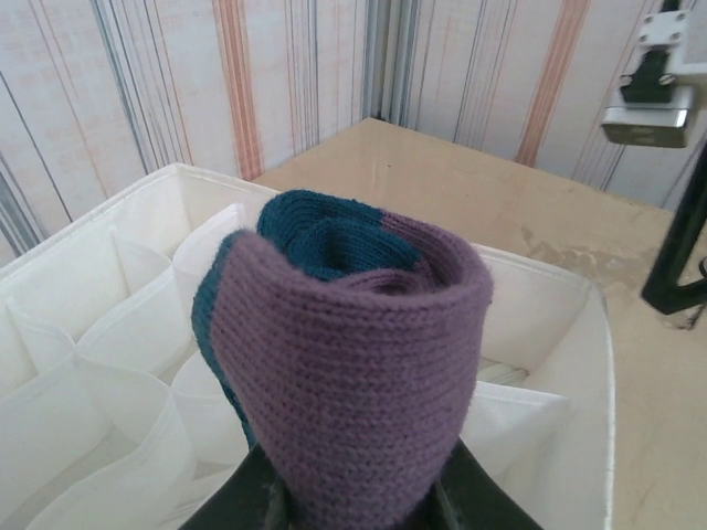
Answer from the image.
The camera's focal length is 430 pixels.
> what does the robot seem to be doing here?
putting away a rolled sock
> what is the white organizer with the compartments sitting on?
it's sitting on a light brown tabletop.
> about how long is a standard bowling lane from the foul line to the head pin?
it's about 60 feet, or roughly 18 meters.
> Distance of the rolled sock at (343, 364) from the lens, in centimetres? Return JSON.
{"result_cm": 5.5}
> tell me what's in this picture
a gripper is holding a rolled purple and teal knit sock over a white divided organizer on a table, with striped wallpaper or curtain-like material behind it.
> Is the spot at (510, 438) more than 60 centimeters from where the picture was taken? Return JSON.
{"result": false}
